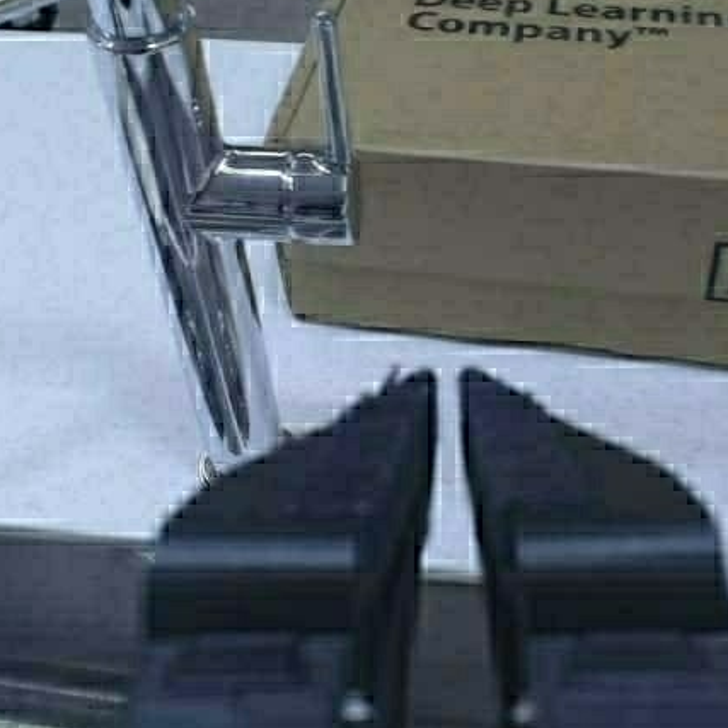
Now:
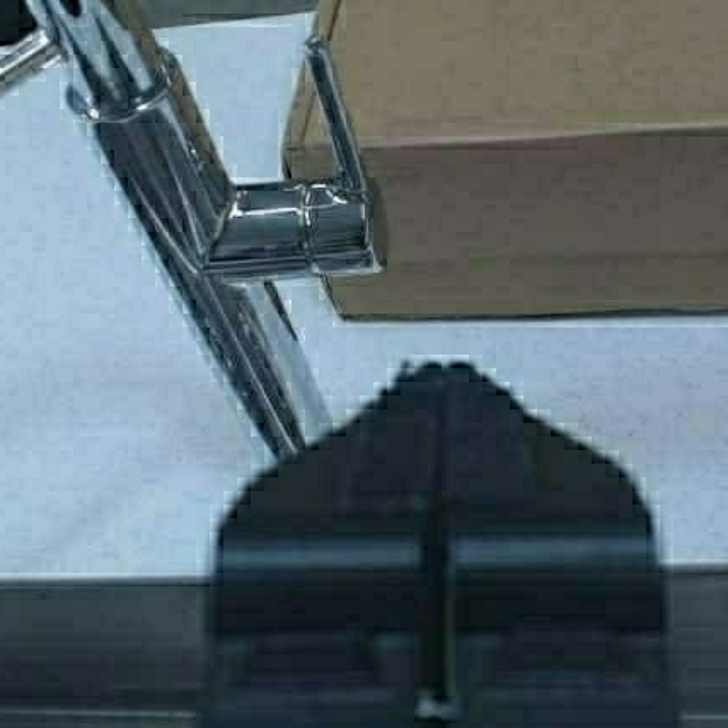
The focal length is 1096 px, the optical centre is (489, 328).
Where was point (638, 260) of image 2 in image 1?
[584, 296]
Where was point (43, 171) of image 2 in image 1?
[20, 145]
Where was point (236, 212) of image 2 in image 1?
[223, 168]
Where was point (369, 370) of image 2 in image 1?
[315, 372]
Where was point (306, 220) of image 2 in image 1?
[289, 185]
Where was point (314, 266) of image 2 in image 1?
[290, 229]
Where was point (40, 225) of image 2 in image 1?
[9, 194]
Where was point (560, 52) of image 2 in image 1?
[538, 92]
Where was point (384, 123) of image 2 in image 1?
[366, 130]
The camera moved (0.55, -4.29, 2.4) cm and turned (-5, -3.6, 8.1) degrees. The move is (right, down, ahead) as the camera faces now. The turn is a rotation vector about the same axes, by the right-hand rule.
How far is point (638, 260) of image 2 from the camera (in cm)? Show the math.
Same point in image 1: (584, 296)
Lens distortion: small
With the camera's turn undone = (584, 296) rotated by (5, 3.6, -8.1) degrees = (642, 181)
Parallax in y = 181 - 260 = -79 px
Pixels from centre = 181 - 328 = -147 px
Depth = (focal length × move down - pixels from centre × move ahead) / parallax = (1096 × (-4.29) - (-147) × 2.4) / (-79) = (-4701.84 - (-352.8)) / (-79) = -4349.04 / (-79) = 55.1 cm
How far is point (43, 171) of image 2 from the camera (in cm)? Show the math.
Same point in image 1: (20, 145)
Lens distortion: small
With the camera's turn undone = (20, 145) rotated by (5, 3.6, -8.1) degrees = (65, 114)
Parallax in y = 114 - 171 = -57 px
Pixels from centre = 114 - 328 = -214 px
Depth = (focal length × move down - pixels from centre × move ahead) / parallax = (1096 × (-4.29) - (-214) × 2.4) / (-57) = (-4701.84 - (-513.6)) / (-57) = -4188.24 / (-57) = 73.5 cm
